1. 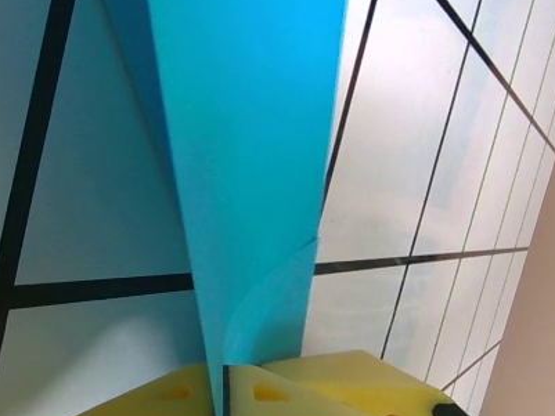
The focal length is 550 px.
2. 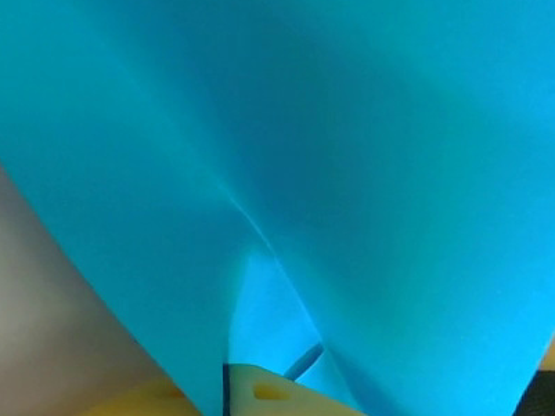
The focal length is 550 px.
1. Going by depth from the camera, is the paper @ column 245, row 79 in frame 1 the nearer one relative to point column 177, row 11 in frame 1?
no
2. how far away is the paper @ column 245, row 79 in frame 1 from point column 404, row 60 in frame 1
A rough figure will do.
10 centimeters
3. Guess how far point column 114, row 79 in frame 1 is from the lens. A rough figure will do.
9 centimeters
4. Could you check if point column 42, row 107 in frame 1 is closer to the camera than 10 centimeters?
yes
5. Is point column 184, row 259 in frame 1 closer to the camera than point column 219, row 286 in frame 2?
no
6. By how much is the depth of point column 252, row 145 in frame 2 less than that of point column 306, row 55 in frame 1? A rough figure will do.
4 centimeters
